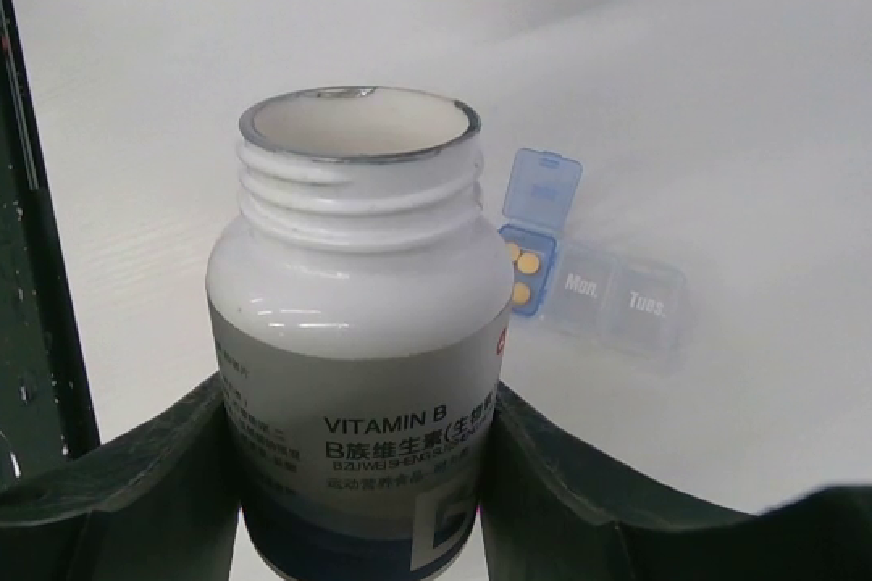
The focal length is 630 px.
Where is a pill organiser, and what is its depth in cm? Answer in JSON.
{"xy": [622, 302], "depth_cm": 27.5}
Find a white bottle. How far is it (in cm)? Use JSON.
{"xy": [360, 271], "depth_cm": 8.6}
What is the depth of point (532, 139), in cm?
31.4
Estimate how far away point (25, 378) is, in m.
0.340
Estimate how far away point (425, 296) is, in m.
0.088
